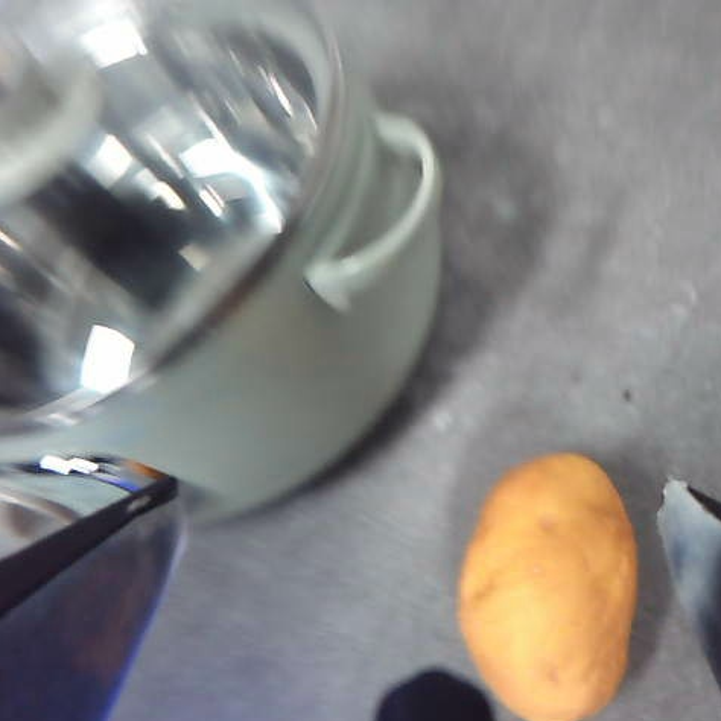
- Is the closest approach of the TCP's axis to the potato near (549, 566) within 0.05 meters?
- no
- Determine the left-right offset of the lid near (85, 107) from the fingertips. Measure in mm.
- Around 121 millimeters left.
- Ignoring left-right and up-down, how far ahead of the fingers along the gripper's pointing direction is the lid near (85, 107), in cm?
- About 15 centimeters along the axis.
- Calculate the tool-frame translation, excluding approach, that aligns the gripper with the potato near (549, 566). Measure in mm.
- The gripper should go 44 millimeters right and 79 millimeters down.
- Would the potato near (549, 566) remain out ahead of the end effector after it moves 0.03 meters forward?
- yes
